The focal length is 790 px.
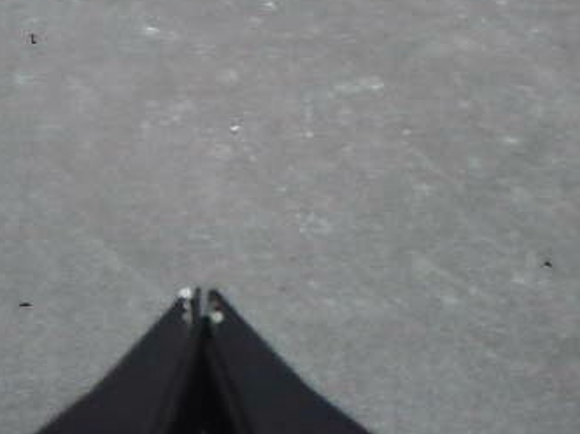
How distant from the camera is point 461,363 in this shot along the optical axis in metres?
0.307

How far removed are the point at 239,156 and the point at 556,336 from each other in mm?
168

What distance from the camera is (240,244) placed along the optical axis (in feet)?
1.140

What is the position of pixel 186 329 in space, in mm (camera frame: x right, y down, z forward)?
(-15, 16, 114)

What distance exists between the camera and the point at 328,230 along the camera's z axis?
36.2cm

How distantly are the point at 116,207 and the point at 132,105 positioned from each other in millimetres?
97

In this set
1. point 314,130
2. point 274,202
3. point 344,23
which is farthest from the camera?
point 344,23

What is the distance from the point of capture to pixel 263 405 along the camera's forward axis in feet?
0.308

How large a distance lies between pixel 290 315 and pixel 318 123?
0.156m

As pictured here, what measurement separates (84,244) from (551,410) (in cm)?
18.9

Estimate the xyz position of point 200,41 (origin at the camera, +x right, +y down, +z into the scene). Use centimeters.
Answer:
(-5.8, -11.6, 51.5)

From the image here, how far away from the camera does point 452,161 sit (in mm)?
423

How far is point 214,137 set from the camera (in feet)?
1.365

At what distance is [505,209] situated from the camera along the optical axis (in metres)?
0.393

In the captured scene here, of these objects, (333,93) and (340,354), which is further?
(333,93)

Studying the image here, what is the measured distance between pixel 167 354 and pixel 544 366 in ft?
0.774

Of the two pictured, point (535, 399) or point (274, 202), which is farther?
point (274, 202)

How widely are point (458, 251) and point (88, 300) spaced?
0.162 metres

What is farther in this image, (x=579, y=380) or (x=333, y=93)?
(x=333, y=93)

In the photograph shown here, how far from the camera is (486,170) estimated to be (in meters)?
0.420

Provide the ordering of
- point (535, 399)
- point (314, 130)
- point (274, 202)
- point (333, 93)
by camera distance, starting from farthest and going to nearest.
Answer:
point (333, 93) > point (314, 130) > point (274, 202) > point (535, 399)

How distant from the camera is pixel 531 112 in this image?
0.477 metres

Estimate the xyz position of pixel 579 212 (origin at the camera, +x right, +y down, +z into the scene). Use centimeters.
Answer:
(13.6, -0.3, 39.7)
